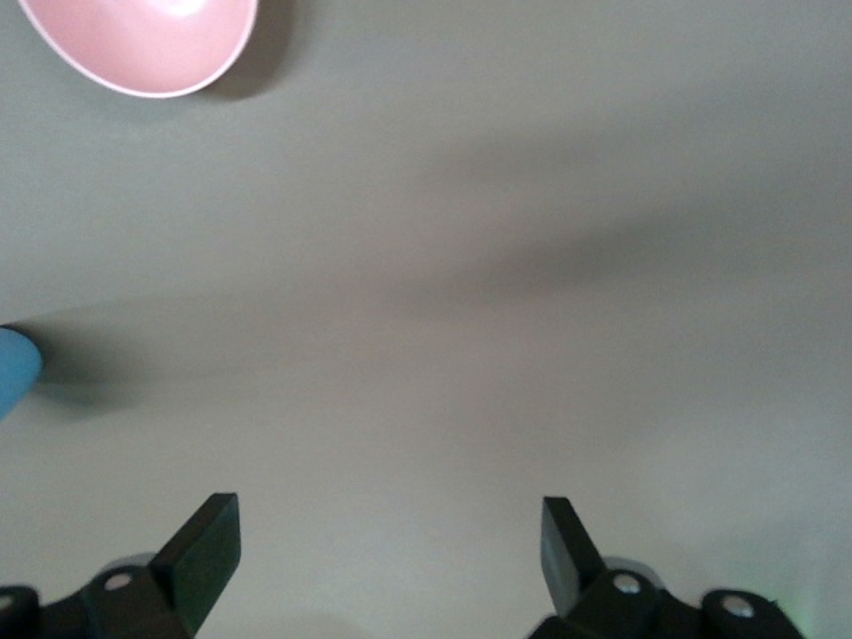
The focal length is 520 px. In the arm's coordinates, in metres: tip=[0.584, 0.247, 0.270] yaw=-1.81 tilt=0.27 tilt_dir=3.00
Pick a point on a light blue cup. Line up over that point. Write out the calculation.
Light blue cup: pixel (19, 353)
Going straight down, the gripper lands at: (402, 270)
Error right in the picture: about -0.307 m
Error up in the picture: about -0.056 m
Picture right, in the arm's axes = (cos(yaw), sin(yaw)) = (cos(-1.81), sin(-1.81)) = (-0.237, -0.972)
Picture up, in the arm's axes = (-sin(yaw), cos(yaw)) = (0.972, -0.237)
Move = error right * picture right + error up * picture up = -0.307 * (-0.237, -0.972) + (-0.056) * (0.972, -0.237) = (0.018, 0.312) m
Target = tip + move = (0.584, 0.247) + (0.018, 0.312) = (0.602, 0.559) m
Distance to move = sqrt(0.018^2 + 0.312^2) = 0.313 m
Lined up before the move (within 0.02 m)? 0.313 >= 0.02, so no
